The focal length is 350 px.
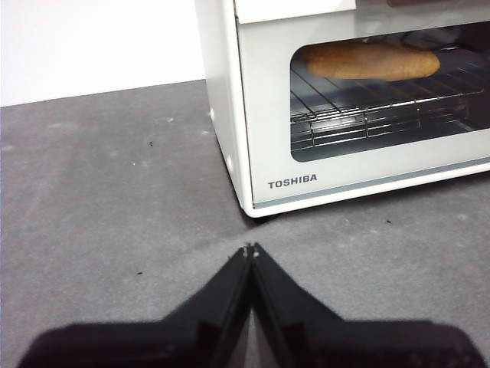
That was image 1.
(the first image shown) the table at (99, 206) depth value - 0.364 m
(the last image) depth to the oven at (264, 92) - 0.232 m
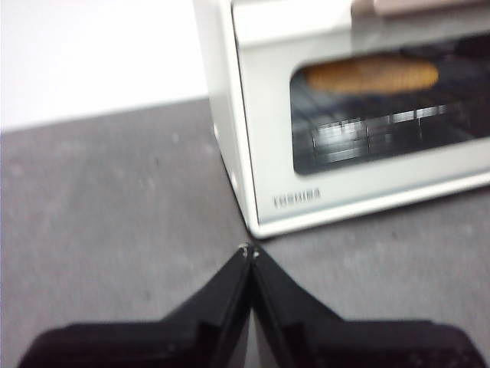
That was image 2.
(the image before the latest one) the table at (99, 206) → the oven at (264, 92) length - 0.229 m
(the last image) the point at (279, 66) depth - 0.224 m
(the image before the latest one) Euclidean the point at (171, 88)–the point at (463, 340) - 0.687 m
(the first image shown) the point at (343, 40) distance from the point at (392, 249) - 0.166 m
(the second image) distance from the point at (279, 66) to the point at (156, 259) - 0.202 m
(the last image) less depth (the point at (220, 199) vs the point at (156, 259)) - the point at (156, 259)
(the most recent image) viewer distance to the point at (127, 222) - 0.375 m
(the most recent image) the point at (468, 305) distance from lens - 0.244 m
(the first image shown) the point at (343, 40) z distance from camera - 0.233 m
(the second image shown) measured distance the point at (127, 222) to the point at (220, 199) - 0.102 m
